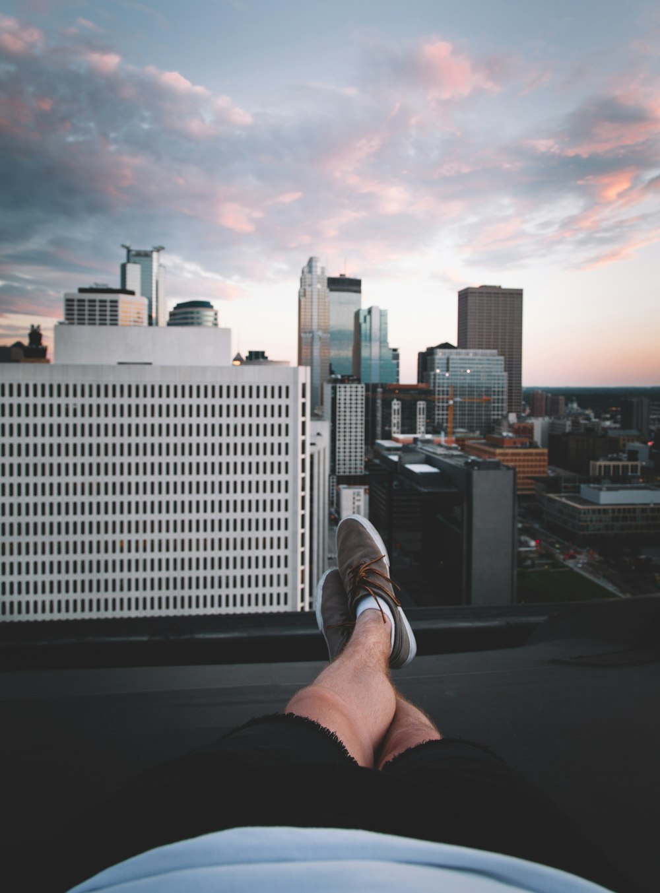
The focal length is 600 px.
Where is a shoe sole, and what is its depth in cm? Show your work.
Pixel: (387, 561)
Endpoints: (354, 515), (412, 659)
Apparent size = √((412 - 354)² + (659 - 515)²) = 155 px
True size ≈ 28.7 cm
Depth = focal length · true size / apparent size = 600 · 28.7 / 155 = 111.1 cm
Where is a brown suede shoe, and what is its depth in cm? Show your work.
Pixel: (372, 581)
Endpoints: (344, 518), (408, 662)
Apparent size = √((408 - 344)² + (662 - 518)²) = 158 px
True size ≈ 25.4 cm
Depth = focal length · true size / apparent size = 600 · 25.4 / 158 = 96.5 cm
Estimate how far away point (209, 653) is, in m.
1.03
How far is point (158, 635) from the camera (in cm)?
103.8
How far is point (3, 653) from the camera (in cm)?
98.6
